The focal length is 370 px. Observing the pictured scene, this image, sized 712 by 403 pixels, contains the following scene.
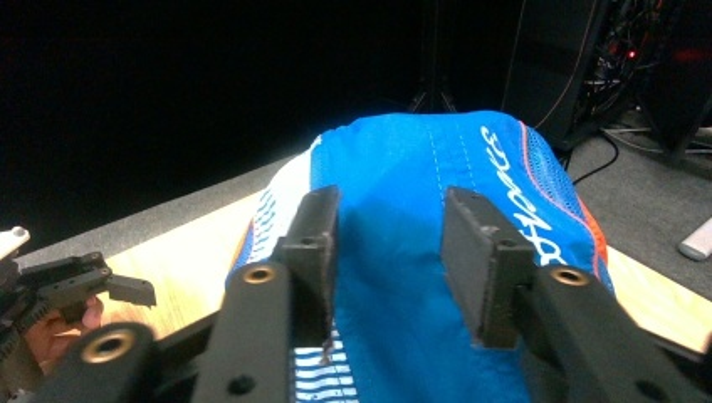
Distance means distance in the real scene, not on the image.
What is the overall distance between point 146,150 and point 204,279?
89.3 centimetres

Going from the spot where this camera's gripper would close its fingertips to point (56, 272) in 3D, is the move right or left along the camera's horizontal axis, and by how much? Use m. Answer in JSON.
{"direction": "left", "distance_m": 0.257}

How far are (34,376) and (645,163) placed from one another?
1.93 meters

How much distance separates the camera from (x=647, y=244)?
1179 mm

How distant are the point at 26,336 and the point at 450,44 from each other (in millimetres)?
1449

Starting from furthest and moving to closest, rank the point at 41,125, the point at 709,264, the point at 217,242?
the point at 709,264 > the point at 41,125 > the point at 217,242

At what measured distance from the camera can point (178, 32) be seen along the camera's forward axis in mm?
988

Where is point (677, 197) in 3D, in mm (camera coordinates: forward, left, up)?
(1334, -1187, 14)

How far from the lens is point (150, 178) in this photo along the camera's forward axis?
3.891 feet

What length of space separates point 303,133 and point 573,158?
1163mm

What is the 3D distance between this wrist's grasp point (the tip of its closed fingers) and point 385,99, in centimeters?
142.9

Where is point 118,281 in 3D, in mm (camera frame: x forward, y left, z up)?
(312, 204, -69)

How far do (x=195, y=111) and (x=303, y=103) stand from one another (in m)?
0.36

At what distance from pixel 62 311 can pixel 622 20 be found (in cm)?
200.1

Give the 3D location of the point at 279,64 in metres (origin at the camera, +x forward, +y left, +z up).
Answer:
(1.179, 0.245, 0.442)

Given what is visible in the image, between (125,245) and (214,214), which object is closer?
(214,214)

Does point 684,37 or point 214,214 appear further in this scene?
point 684,37

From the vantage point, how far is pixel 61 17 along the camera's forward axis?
0.85 metres

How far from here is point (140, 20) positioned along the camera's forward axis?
930mm

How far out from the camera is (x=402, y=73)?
4.727 ft

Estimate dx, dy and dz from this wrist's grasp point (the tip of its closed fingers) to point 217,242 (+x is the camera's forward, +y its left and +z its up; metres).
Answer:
(0.349, 0.183, -0.046)

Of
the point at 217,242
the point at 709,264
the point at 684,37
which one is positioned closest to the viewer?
the point at 217,242

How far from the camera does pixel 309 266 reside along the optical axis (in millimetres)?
71

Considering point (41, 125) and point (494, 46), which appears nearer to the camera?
point (41, 125)

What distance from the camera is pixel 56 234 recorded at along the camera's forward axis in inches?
44.71

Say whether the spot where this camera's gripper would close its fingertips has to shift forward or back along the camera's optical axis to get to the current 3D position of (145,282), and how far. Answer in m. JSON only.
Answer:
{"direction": "forward", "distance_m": 0.202}

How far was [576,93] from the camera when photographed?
1.26 metres
